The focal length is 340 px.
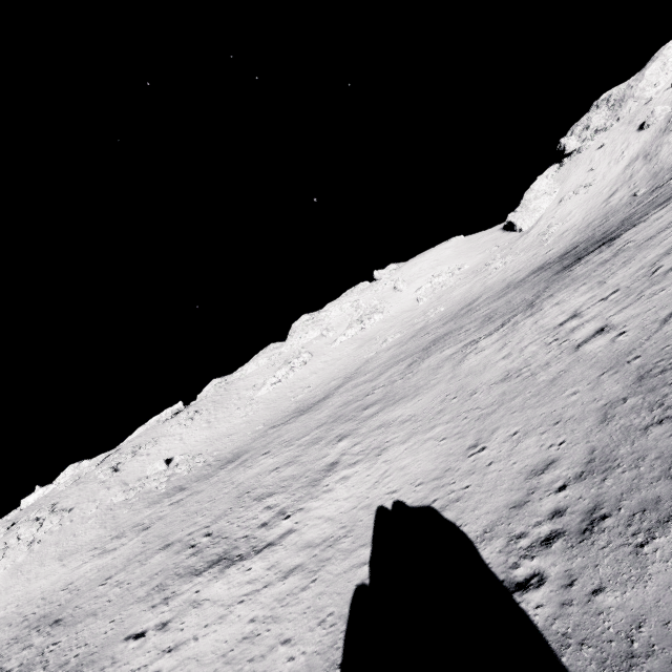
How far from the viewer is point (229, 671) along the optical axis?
10898mm

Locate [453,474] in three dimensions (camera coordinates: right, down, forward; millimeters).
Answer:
(4712, 5557, 13523)

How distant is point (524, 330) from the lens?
20719mm

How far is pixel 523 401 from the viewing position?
1452 centimetres

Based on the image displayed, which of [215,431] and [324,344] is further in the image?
[324,344]

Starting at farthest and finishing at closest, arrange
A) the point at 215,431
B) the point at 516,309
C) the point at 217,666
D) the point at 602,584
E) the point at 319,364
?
the point at 319,364 > the point at 215,431 > the point at 516,309 > the point at 217,666 > the point at 602,584

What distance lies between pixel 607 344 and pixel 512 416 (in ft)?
15.7

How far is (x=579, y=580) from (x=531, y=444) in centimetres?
523

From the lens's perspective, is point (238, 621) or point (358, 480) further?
point (358, 480)

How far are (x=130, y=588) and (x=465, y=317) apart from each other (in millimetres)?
35092

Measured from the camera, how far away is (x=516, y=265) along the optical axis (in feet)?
157

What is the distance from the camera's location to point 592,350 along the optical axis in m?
14.2

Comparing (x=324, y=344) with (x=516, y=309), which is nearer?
(x=516, y=309)

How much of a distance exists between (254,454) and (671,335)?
3128 cm

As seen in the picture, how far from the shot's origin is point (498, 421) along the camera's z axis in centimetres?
1452

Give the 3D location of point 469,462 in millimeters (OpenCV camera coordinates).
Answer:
(5351, 5057, 13430)

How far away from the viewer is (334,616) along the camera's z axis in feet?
35.2

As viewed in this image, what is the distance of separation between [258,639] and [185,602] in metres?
6.40

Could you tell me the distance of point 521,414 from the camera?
45.4 feet

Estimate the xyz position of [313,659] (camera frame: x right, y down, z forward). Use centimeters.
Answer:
(-65, 930, 965)

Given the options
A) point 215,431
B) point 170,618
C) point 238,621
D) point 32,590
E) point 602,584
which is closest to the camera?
point 602,584

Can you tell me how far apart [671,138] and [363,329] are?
47600 millimetres

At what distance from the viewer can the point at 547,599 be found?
7.35 metres
